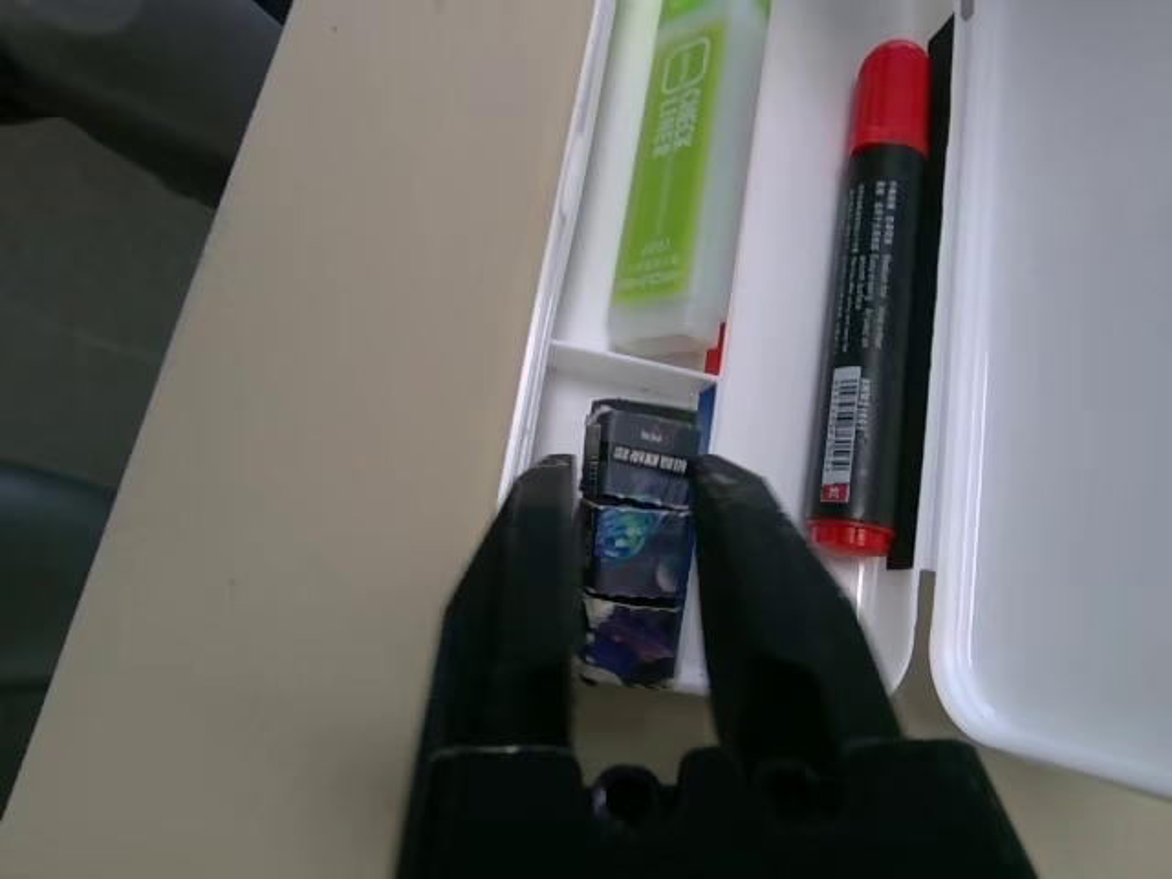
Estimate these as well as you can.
> Is the red marker small enough across to fit a 3 cm opening? Return a boolean.
True
> Could you estimate how far the red marker is from the camera, in centimetres? Leave out the unit.
15.3
